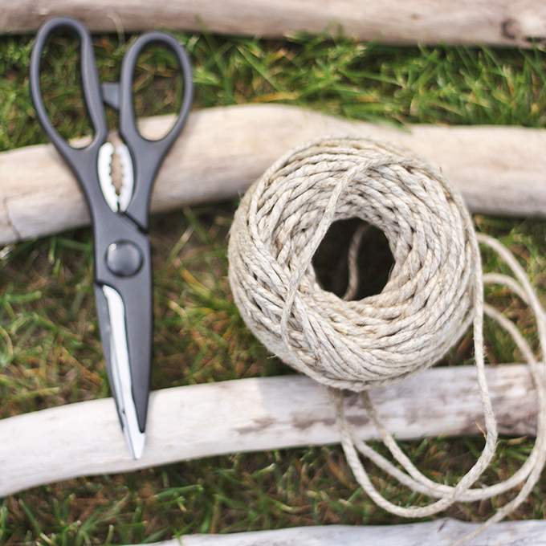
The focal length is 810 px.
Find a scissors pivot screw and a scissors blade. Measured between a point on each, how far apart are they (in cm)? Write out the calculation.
Scissors pivot screw: pixel (124, 258), depth ≈ 38.0 cm
Scissors blade: pixel (120, 364), depth ≈ 37.6 cm
Difference in the image plane ≈ 4.9 cm
Depth difference = 38.0 − 37.6 = 0.4 cm
Total distance = √(difference in the image plane² + depth difference²) = √(4.9² + 0.4²) = 4.9 cm
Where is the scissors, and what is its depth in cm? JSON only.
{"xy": [116, 213], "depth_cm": 38.6}
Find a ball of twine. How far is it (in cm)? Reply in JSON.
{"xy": [374, 319], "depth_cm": 34.4}
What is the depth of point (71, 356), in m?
0.423
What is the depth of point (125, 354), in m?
0.377
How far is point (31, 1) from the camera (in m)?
0.411
